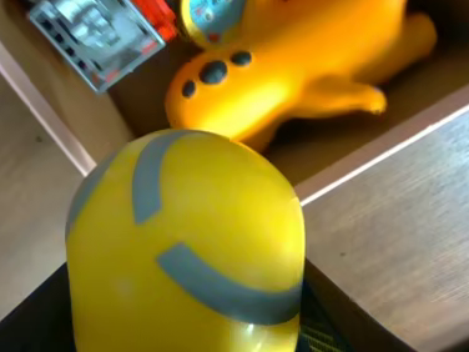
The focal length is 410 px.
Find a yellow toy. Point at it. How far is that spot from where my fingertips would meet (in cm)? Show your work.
Where the fingertips would meet: pixel (187, 271), depth ≈ 9.5 cm
Yellow toy: pixel (185, 234), depth ≈ 7.2 cm
Ahead = object depth - fingertip depth = 7.2 - 9.5 = -2.3 cm
Right of the fingertips ≈ 0.0 cm
Down from the fingertips ≈ -1.5 cm
Straight-line distance = √(ahead² + right² + down²) = √((-2.3)² + 0.0² + (-1.5)²) = 2.7 cm
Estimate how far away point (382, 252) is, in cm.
29.5
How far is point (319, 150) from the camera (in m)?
0.196
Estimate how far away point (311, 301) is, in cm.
7.0
